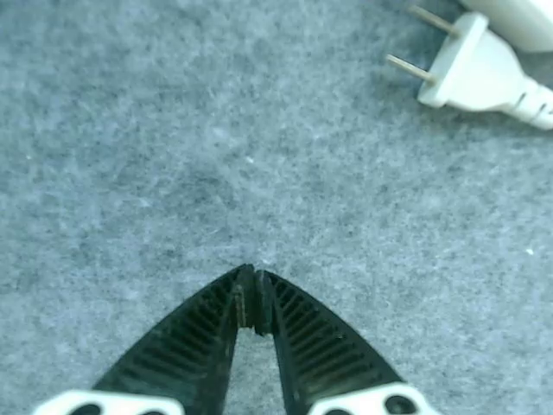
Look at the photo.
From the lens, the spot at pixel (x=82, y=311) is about 13.2 cm away.
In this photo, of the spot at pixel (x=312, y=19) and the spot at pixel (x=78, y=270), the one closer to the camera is the spot at pixel (x=312, y=19).
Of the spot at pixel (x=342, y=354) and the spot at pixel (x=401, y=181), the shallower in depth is the spot at pixel (x=342, y=354).
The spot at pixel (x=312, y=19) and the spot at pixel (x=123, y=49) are 5.4 cm apart.
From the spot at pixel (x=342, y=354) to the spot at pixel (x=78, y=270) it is 9.2 cm.
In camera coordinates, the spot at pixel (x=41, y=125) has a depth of 11.6 cm.
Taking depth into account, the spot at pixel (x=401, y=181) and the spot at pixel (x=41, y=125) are 10.9 cm apart.
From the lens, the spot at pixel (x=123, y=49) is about 11.0 cm away.
